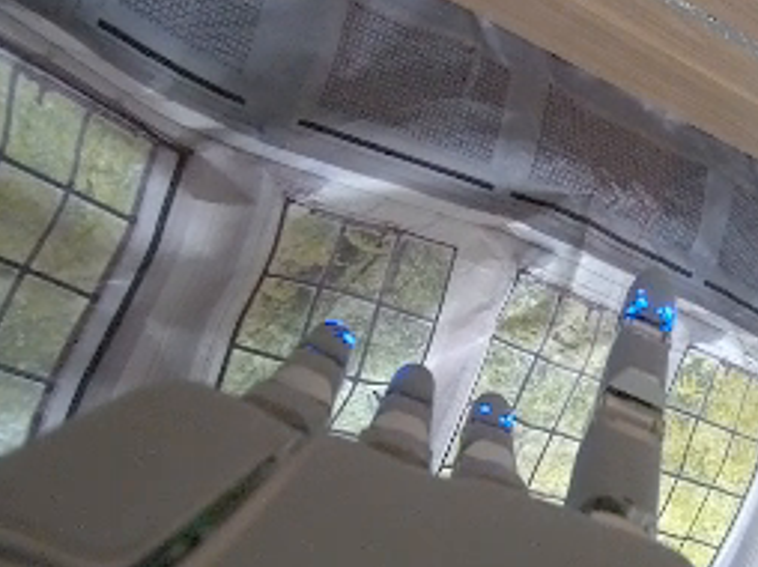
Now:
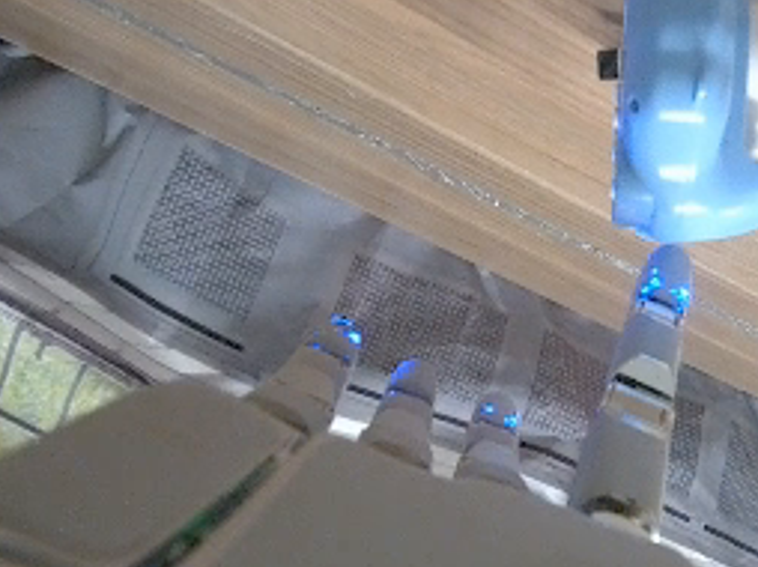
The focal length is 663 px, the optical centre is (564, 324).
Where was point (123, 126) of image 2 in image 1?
out of view
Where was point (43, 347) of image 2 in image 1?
[42, 93]
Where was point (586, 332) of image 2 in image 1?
[589, 89]
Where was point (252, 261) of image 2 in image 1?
[242, 7]
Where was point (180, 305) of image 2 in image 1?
[174, 55]
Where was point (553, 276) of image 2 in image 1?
[560, 14]
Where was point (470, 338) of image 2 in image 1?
[473, 92]
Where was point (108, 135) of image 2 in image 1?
out of view
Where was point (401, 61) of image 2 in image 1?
out of view
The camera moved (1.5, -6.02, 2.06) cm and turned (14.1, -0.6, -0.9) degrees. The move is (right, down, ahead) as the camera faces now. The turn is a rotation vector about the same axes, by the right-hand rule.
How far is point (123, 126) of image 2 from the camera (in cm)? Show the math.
Same point in image 1: out of view, so can't triangulate
Depth ≈ 59.6 cm
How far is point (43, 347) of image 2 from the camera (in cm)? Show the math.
Same point in image 1: (42, 93)
Lens distortion: small, but non-square pixels can throw off triangulation
Depth ≈ 54.3 cm
